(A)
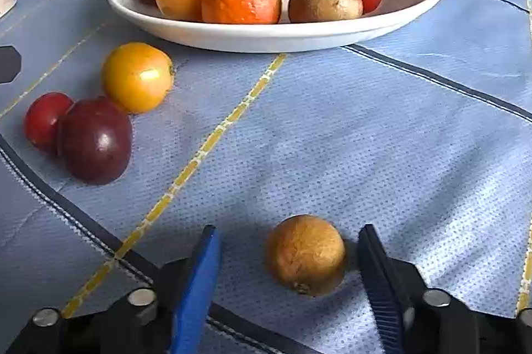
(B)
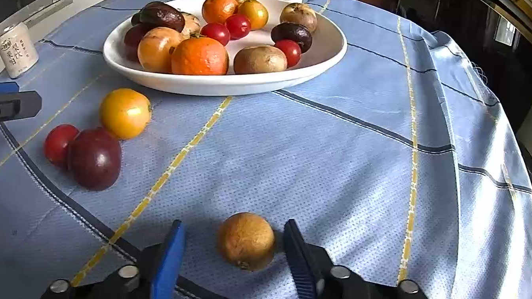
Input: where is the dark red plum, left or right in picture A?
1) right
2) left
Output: 2)
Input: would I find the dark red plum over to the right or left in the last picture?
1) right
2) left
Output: 2)
